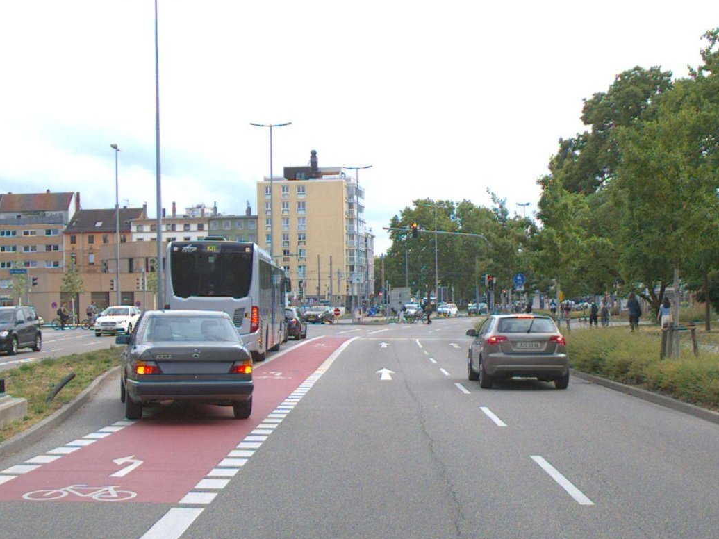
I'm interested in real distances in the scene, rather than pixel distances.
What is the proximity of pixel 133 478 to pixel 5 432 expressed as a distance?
10.7 ft

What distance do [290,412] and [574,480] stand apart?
711 centimetres

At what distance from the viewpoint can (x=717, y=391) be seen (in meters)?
16.4

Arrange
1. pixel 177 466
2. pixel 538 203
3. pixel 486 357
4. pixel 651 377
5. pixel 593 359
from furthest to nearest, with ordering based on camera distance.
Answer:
pixel 538 203 → pixel 593 359 → pixel 486 357 → pixel 651 377 → pixel 177 466

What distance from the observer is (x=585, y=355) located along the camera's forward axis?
24.9m

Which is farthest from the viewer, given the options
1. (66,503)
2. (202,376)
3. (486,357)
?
(486,357)

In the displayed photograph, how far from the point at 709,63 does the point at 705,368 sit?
28.3 meters

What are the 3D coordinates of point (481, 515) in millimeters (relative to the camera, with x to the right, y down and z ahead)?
(906, 1742, 8257)

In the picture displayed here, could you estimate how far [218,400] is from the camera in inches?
571

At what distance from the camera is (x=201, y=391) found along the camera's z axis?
46.7 feet

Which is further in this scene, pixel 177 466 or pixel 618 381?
pixel 618 381

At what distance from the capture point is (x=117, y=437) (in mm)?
13089

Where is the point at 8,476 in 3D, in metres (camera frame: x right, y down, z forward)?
(-3.13, 1.76, 10.07)

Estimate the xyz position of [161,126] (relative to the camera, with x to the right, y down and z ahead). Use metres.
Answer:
(-6.99, -4.82, 40.11)

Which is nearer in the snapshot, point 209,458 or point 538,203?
point 209,458

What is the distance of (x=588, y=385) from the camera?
2272cm

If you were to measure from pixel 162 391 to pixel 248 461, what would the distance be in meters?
3.33

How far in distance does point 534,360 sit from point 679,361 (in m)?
3.48

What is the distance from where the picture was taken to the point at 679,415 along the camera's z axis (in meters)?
16.0

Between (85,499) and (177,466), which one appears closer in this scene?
(85,499)

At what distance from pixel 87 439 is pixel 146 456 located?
1860 millimetres

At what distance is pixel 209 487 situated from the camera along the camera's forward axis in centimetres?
955

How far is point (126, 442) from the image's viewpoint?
12.5 m
